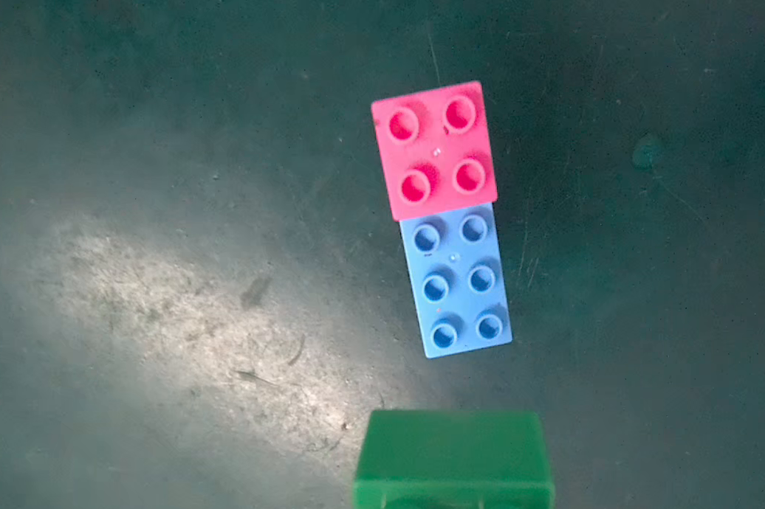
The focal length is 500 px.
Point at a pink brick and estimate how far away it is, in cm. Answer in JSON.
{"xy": [430, 126], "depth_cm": 14.8}
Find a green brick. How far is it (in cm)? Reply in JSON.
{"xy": [454, 492], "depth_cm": 7.9}
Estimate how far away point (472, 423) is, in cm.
9.0
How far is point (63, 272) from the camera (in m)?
0.25
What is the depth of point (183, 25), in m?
0.23
